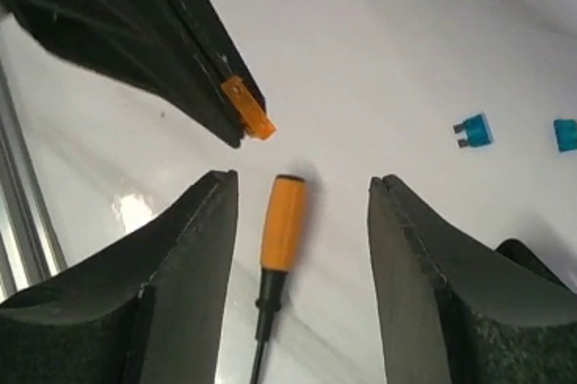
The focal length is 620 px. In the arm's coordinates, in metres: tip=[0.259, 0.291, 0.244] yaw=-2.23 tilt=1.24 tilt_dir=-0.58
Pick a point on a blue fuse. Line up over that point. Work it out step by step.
Blue fuse: at (471, 130)
Going straight down, the gripper lands at: (387, 273)
Gap right in the image ≈ 0.055 m
Gap up in the image ≈ 0.081 m
Image right, in the arm's axes = (cos(yaw), sin(yaw)) = (cos(-2.23), sin(-2.23)) = (-0.612, -0.790)
Image up, in the arm's axes = (-sin(yaw), cos(yaw)) = (0.790, -0.612)
Move = gap right * image right + gap up * image up = 0.055 * (-0.612, -0.790) + 0.081 * (0.790, -0.612) = (0.030, -0.093) m
Target = tip + move = (0.259, 0.291) + (0.030, -0.093) = (0.289, 0.198) m
Distance to move = sqrt(0.030^2 + (-0.093)^2) = 0.098 m
Lined up already (within 0.02 m)? 0.098 >= 0.02, so no
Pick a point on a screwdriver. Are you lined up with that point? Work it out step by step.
Screwdriver: at (286, 209)
Going straight down, the gripper lands at: (387, 273)
Gap right in the image ≈ -0.055 m
Gap up in the image ≈ 0.036 m
Image right, in the arm's axes = (cos(yaw), sin(yaw)) = (cos(-2.23), sin(-2.23)) = (-0.612, -0.790)
Image up, in the arm's axes = (-sin(yaw), cos(yaw)) = (0.790, -0.612)
Move = gap right * image right + gap up * image up = -0.055 * (-0.612, -0.790) + 0.036 * (0.790, -0.612) = (0.062, 0.021) m
Target = tip + move = (0.259, 0.291) + (0.062, 0.021) = (0.321, 0.312) m
Distance to move = sqrt(0.062^2 + 0.021^2) = 0.065 m
Lined up (within 0.02 m)? 0.065 >= 0.02, so no
